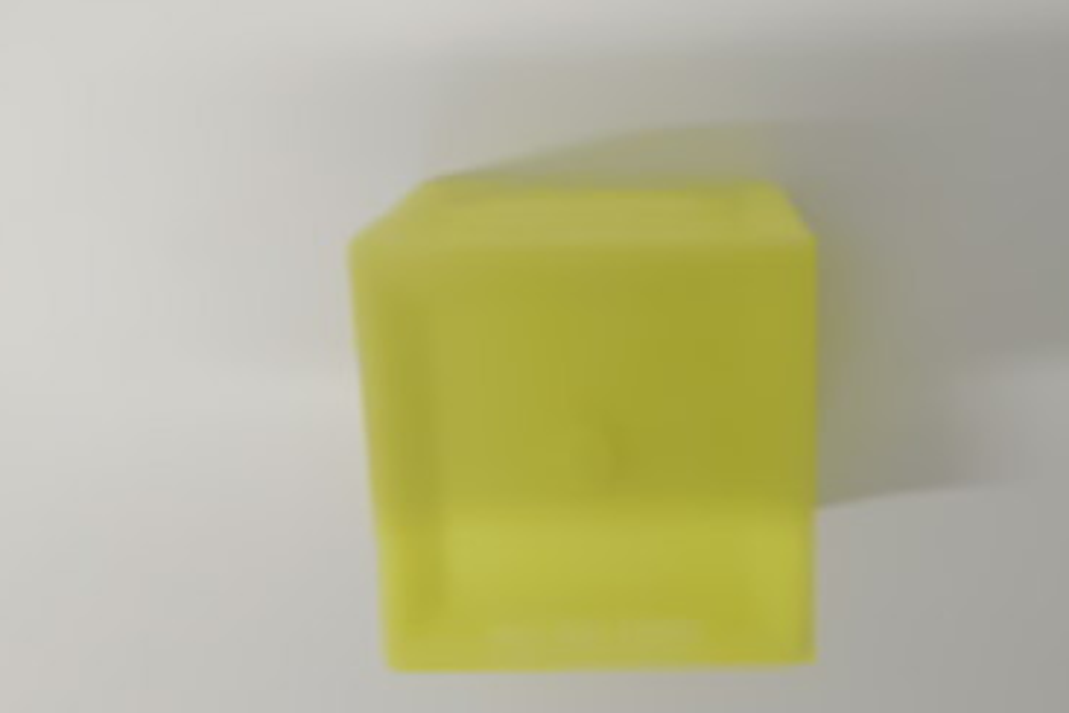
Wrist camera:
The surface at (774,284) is 2.1 inches above the table.
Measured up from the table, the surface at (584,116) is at 0.0 inches.
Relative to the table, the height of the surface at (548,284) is 2.1 inches.
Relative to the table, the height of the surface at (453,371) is 2.1 inches.
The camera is 8.7 inches above the table.
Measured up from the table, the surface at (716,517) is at 2.0 inches.
